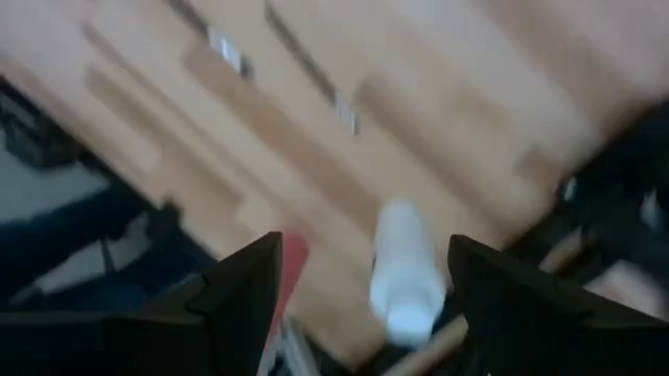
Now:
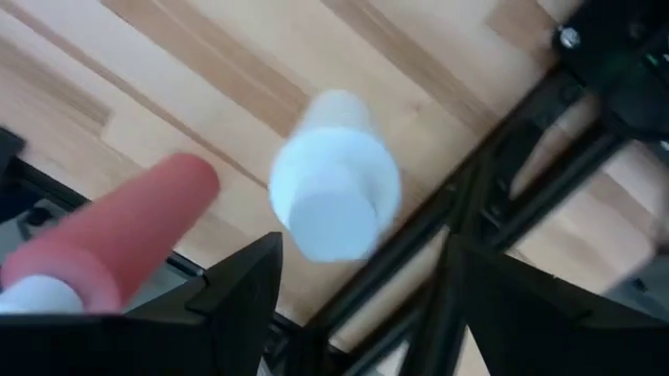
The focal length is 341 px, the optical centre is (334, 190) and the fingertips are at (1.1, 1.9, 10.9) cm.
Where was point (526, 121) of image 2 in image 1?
[538, 240]
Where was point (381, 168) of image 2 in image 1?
[432, 289]
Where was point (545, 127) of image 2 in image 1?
[553, 244]
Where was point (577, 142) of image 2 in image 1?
[582, 254]
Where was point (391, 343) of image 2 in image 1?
out of view
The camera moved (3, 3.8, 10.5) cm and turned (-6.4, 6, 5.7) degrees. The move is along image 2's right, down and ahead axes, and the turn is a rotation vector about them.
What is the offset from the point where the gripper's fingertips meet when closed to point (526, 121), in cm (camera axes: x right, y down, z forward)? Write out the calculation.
Same point in image 1: (538, 240)
Lens distortion: small
With the camera's turn undone = (538, 240) rotated by (6.4, -6, -5.7) degrees = (493, 182)
Parallax in y = 182 − 121 = 61 px
Pixels from centre = 182 − 190 = -8 px
Depth = (focal length × move down − pixels from centre × move ahead) / parallax = (341 × 3.8 − (-8) × 10.5) / 61 = (1295.8 − (-84)) / 61 = 1379.8 / 61 = 22.6 cm
Right of the camera = (x − centre x) × depth / focal length = (526 − 334) × 22.6 / 341 = 12.7 cm
Down from the camera = (y − centre y) × depth / focal length = (121 − 190) × 22.6 / 341 = -4.6 cm
Offset = (right, down, depth) − fingertips = (12.7, -4.6, 22.6) − (1.1, 1.9, 10.9) = (11.6, -6.5, 11.7) cm
Between the fingers? no
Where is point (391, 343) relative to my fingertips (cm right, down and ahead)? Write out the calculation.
Same point in image 1: out of view, so can't triangulate
Estimated depth ≈ 30.2 cm
Right of the camera = (x − centre x) × depth / focal length = (391 − 334) × 30.2 / 341 = 5.0 cm
Down from the camera = (y − centre y) × depth / focal length = (343 − 190) × 30.2 / 341 = 13.6 cm
Offset = (right, down, depth) − fingertips = (5.0, 13.6, 30.2) − (1.1, 1.9, 10.9) = (3.9, 11.7, 19.3) cm
Between the fingers? no
